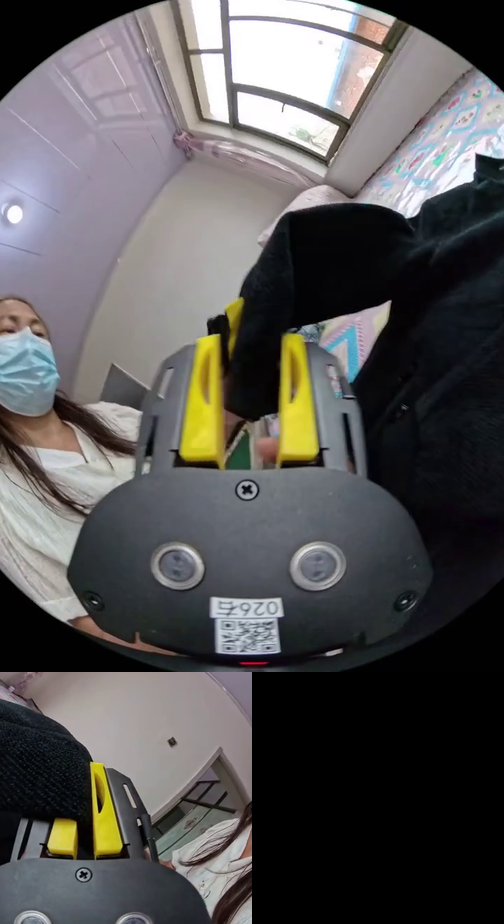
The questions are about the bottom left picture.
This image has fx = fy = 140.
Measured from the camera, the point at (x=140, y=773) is 172.4 cm away.
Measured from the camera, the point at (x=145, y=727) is 157.5 cm away.
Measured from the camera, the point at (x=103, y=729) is 155.0 cm away.
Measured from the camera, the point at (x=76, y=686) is 135.4 cm away.
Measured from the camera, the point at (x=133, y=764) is 168.7 cm away.
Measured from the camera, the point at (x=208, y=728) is 161.5 cm away.
